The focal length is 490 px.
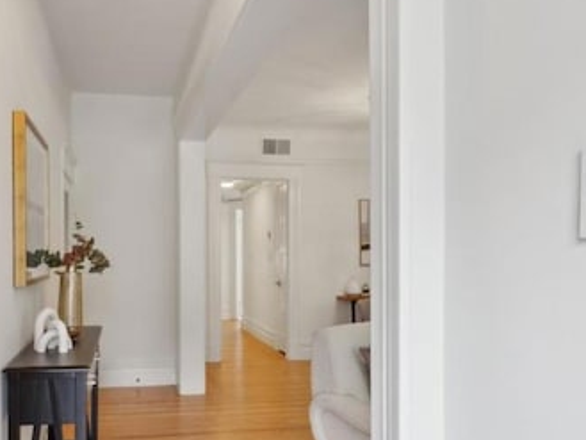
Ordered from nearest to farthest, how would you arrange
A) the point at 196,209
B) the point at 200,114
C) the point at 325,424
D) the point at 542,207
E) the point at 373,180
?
1. the point at 542,207
2. the point at 373,180
3. the point at 325,424
4. the point at 200,114
5. the point at 196,209

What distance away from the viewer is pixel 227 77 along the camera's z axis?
9.53ft

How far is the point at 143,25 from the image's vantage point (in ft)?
9.96

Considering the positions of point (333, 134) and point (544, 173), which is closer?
point (544, 173)

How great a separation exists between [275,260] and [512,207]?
5965mm

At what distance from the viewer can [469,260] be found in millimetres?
851

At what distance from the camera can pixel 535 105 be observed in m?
0.76

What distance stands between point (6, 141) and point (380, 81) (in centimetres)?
156

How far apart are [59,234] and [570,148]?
322 centimetres

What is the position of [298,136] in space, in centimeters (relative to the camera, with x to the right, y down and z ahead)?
(1, -91, 570)

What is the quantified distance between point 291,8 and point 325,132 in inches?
144

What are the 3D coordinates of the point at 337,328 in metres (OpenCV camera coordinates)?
(0.19, 0.50, 2.29)

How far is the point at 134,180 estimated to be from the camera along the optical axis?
4.40m

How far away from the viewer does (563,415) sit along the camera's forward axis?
0.69m

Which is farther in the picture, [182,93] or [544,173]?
[182,93]

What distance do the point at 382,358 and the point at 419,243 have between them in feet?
0.70

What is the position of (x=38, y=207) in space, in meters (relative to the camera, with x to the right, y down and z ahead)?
(-1.29, -0.07, 2.33)

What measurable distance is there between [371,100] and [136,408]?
3394 millimetres

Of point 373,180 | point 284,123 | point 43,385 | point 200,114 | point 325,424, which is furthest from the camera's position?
point 284,123

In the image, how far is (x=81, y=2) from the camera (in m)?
2.71

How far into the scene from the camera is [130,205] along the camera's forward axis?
4.38 meters

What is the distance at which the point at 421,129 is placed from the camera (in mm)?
906

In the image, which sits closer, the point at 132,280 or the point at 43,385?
the point at 43,385
